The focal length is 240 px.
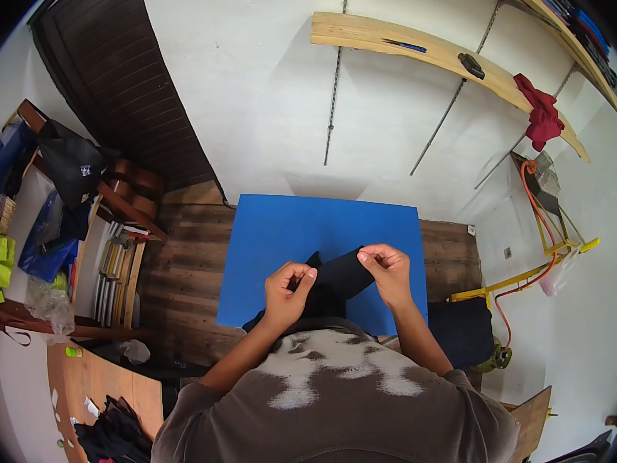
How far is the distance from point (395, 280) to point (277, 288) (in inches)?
8.39

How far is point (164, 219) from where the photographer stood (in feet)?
5.590

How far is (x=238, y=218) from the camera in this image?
31.53 inches

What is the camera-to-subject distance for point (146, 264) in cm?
159.2

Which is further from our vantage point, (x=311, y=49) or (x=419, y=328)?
(x=311, y=49)

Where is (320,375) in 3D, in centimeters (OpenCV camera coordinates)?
(1.7, 18.9, 27.1)

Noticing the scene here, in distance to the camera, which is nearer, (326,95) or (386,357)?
(386,357)

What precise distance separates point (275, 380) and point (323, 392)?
6.7 cm

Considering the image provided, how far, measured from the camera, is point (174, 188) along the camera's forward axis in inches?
70.00

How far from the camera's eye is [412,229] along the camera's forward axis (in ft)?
2.732

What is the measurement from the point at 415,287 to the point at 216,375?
0.680 m

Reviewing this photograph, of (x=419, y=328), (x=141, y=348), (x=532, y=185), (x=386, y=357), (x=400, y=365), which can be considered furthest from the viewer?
(x=141, y=348)

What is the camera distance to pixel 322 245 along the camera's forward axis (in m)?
0.786

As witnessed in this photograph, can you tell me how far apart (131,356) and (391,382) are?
61.33 inches

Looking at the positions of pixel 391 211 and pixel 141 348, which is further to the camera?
pixel 141 348

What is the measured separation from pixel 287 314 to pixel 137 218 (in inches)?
56.31

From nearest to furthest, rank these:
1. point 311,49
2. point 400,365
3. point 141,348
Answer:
1. point 400,365
2. point 311,49
3. point 141,348

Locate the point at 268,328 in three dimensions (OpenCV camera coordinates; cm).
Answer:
(-7.4, 17.6, 40.4)

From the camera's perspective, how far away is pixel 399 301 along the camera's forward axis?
0.403 m

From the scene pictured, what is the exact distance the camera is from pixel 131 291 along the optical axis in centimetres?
121.2

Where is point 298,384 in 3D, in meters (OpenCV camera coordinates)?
(-0.012, 0.188, 0.249)

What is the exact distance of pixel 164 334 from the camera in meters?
1.347

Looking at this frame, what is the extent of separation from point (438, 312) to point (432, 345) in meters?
1.007
